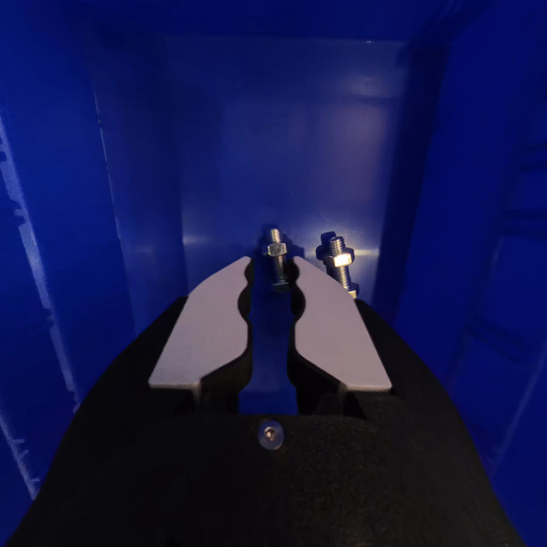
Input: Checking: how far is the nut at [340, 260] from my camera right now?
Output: 133 millimeters
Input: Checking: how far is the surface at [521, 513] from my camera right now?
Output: 89 millimeters
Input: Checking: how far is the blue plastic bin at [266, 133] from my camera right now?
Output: 129 millimeters
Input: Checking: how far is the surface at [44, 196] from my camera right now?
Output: 100 millimeters
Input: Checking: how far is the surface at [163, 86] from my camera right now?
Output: 123 millimeters
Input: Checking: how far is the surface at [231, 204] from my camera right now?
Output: 140 millimeters
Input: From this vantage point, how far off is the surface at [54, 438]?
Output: 109 millimeters
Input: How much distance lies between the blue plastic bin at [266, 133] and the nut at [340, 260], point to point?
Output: 83 millimeters
